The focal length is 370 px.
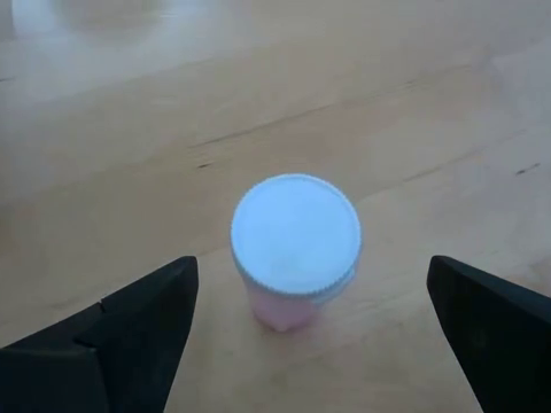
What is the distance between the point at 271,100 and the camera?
170mm

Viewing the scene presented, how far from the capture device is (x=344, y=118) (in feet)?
0.546

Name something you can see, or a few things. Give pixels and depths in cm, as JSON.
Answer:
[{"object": "small medicine bottle", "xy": [294, 248], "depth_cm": 7.3}]

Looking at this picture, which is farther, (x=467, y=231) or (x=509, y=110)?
(x=509, y=110)

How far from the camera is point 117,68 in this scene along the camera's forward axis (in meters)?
0.177

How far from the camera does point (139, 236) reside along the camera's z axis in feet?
0.454

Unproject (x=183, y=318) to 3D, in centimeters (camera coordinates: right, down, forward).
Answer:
(-2.3, 2.8, 9.3)

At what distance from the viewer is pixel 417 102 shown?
17.2cm

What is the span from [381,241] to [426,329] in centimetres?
3.4

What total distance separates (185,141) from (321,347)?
3.88 inches

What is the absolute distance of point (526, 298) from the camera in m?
0.077

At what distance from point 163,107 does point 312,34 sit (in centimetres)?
8.5

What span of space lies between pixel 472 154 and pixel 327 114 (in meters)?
0.065

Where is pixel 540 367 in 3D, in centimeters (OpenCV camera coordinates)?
(4.5, 2.7, 6.2)

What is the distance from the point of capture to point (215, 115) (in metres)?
0.166

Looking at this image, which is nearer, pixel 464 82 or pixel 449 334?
pixel 449 334

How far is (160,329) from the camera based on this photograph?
7.9 centimetres

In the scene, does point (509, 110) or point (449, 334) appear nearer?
point (449, 334)
